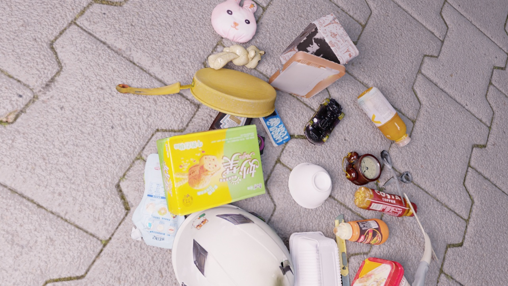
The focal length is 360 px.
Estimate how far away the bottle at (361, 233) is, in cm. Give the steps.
Endpoints: (333, 231), (388, 231)
Physical span ≈ 13.8 cm
Span in pixels = 388 - 333 = 55 px
Depth = focal length × physical span / span in pixels = 360 × 13.8 / 55 = 90.3 cm
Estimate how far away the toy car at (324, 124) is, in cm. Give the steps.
Endpoints: (338, 102), (309, 141)
Physical span ≈ 12.9 cm
Span in pixels = √((338 - 309)² + (141 - 102)²) = 49 px
Depth = focal length × physical span / span in pixels = 360 × 12.9 / 49 = 94.8 cm
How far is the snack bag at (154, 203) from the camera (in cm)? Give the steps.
Endpoints: (157, 153), (135, 239)
Physical span ≈ 18.8 cm
Span in pixels = √((157 - 135)² + (239 - 153)²) = 89 px
Depth = focal length × physical span / span in pixels = 360 × 18.8 / 89 = 76.0 cm
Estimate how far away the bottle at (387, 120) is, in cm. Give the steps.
Endpoints: (363, 91), (406, 144)
Physical span ≈ 19.4 cm
Span in pixels = √((406 - 363)² + (144 - 91)²) = 68 px
Depth = focal length × physical span / span in pixels = 360 × 19.4 / 68 = 102.7 cm
